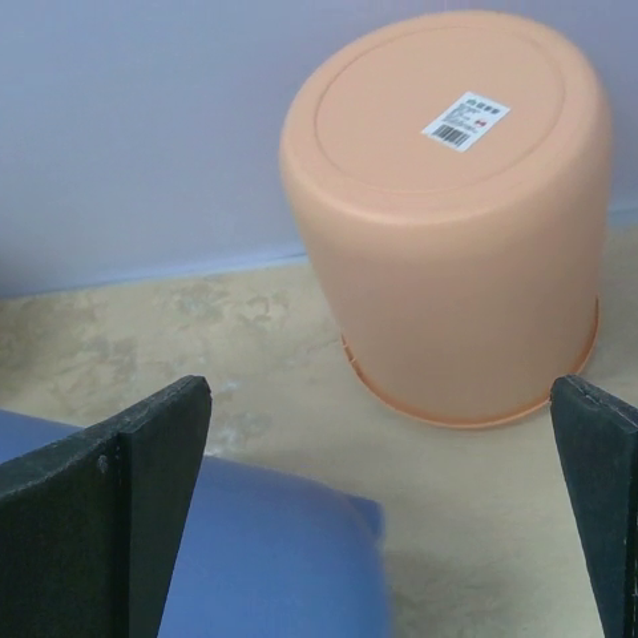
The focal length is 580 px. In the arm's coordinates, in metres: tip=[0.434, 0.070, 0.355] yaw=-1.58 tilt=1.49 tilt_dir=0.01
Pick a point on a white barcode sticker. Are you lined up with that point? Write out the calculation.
White barcode sticker: at (465, 121)
Going straight down, the gripper lands at: (479, 597)
Error right in the picture ≈ 0.032 m (measured parallel to the ground, though from here the point appears left of the landing spot)
Error up in the picture ≈ 0.210 m
Picture right, in the arm's axes = (cos(yaw), sin(yaw)) = (cos(-1.58), sin(-1.58)) = (-0.009, -1.000)
Picture up, in the arm's axes = (-sin(yaw), cos(yaw)) = (1.000, -0.009)
Move = error right × picture right + error up × picture up = 0.032 × (-0.009, -1.000) + 0.210 × (1.000, -0.009) = (0.210, -0.034) m
Goal = tip + move = (0.434, 0.070) + (0.210, -0.034) = (0.644, 0.036) m
Distance to move = √(0.210² + (-0.034)²) = 0.213 m
Lined up (within 0.02 m)? 0.213 ≥ 0.02, so no
